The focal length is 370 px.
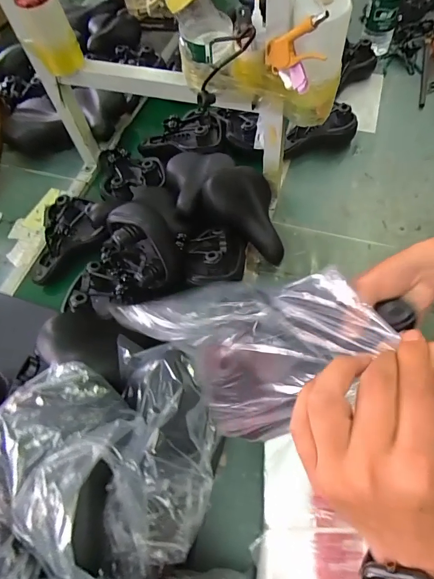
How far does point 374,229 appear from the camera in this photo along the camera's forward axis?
888mm

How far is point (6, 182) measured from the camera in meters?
1.103

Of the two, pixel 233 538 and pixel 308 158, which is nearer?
pixel 233 538

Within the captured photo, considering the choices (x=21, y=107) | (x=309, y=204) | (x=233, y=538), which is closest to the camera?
(x=233, y=538)

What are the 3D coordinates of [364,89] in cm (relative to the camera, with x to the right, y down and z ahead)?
(46.3, -62.6, 109.8)

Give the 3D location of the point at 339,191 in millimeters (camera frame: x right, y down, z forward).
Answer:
(330, -263, 954)

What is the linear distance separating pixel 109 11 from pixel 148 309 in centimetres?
133.7

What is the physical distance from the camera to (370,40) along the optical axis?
109.7 centimetres

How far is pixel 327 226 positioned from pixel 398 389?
2.467ft

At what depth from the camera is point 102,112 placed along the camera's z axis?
38.82 inches

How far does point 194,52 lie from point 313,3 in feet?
0.693

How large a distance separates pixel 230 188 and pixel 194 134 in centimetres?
27.7

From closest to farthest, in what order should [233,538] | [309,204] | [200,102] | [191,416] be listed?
[191,416] → [233,538] → [200,102] → [309,204]

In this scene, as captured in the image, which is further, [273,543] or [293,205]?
[293,205]

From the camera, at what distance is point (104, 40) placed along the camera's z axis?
1.158 m

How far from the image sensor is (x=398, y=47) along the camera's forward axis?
1.140 meters

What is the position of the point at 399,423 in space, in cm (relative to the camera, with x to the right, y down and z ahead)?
(10.2, 7.4, 20.0)

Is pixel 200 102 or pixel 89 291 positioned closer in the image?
pixel 200 102

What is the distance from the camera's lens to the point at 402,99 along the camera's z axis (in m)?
1.073

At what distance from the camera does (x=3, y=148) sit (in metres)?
1.107

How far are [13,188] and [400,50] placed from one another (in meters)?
1.288

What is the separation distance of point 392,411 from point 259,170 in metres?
0.770

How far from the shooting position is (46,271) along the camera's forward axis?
886 mm
